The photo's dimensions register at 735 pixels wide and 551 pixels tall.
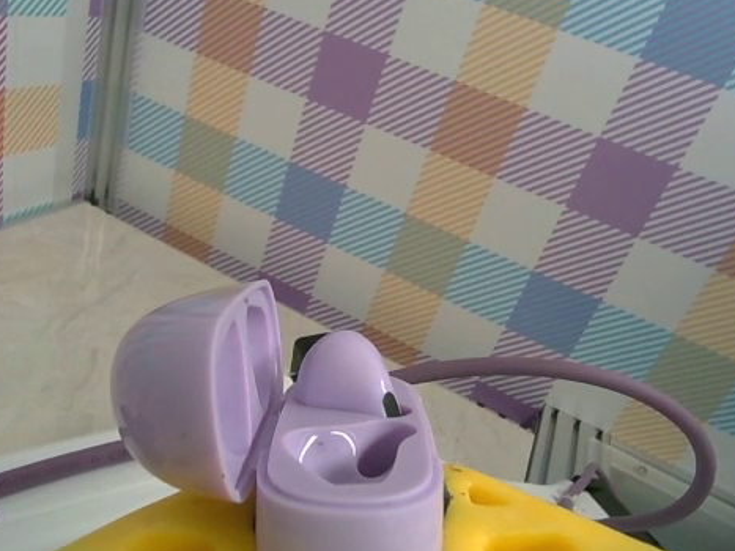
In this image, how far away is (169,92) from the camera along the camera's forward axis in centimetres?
87.3

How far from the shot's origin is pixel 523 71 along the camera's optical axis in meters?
0.696

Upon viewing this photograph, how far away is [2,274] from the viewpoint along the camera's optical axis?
69.8 centimetres

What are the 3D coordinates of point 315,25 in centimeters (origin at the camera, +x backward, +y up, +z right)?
(-76.4, 31.1, -6.5)

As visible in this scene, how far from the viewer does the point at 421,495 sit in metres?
0.061

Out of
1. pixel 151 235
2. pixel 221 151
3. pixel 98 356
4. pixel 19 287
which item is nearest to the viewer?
pixel 98 356

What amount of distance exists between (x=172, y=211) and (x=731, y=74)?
745 millimetres

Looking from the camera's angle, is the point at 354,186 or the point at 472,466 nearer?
the point at 472,466

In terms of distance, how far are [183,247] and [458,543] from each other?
944mm

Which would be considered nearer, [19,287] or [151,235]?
[19,287]

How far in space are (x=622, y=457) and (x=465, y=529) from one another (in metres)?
0.790

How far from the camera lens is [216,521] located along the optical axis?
71mm

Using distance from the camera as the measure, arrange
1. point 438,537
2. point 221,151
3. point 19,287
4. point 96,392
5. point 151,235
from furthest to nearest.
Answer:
point 151,235 → point 221,151 → point 19,287 → point 96,392 → point 438,537

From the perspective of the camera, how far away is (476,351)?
83.5 centimetres

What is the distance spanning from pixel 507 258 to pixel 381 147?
21.2 centimetres

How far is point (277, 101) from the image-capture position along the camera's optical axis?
81.8 cm

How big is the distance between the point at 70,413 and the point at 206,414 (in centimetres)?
57.1

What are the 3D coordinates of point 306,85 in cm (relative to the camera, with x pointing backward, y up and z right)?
(-79.5, 24.5, -8.0)

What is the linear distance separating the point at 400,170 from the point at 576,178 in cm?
21.2

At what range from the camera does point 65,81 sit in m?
0.818

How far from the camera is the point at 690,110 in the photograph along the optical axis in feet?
2.136

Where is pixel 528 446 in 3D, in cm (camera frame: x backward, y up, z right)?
(-73.5, -20.1, 18.9)

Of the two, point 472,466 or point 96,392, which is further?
point 472,466
